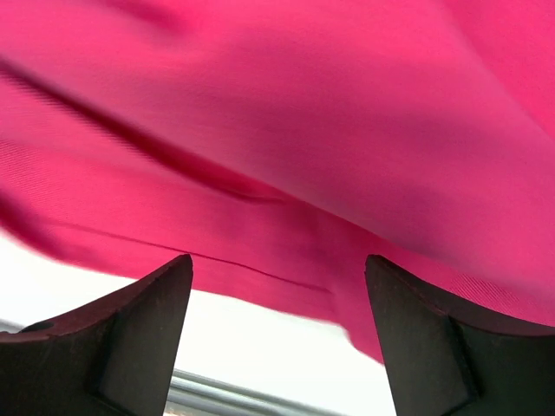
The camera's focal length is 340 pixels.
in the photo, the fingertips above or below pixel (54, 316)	above
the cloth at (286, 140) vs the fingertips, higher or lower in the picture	higher
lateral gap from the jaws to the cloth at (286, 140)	0.5cm to the right
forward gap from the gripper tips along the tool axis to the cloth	5.2cm
